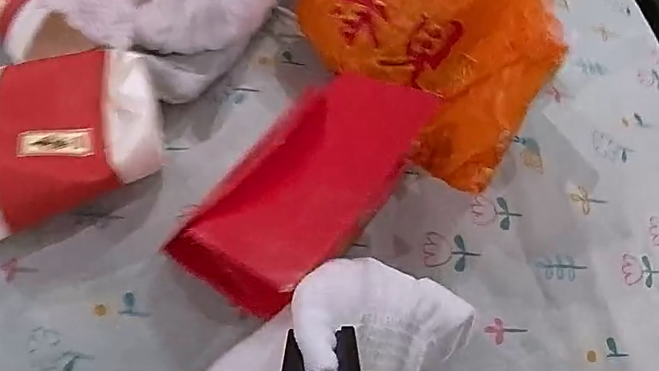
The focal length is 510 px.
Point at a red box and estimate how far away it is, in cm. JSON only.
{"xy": [329, 162], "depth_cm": 16.2}
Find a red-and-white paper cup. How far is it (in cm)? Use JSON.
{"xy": [37, 138], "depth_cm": 16.7}
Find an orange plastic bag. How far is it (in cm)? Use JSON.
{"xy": [403, 1], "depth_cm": 18.9}
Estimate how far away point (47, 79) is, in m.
0.178
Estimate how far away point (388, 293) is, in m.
0.141
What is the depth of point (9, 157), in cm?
15.7
